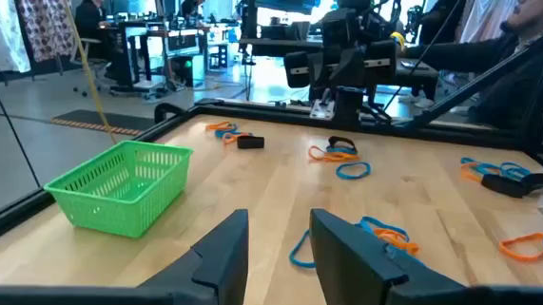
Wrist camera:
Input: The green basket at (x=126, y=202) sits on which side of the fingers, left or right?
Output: left
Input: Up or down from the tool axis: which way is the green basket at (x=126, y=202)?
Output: down
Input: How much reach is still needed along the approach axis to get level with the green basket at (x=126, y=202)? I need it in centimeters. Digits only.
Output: 17.8
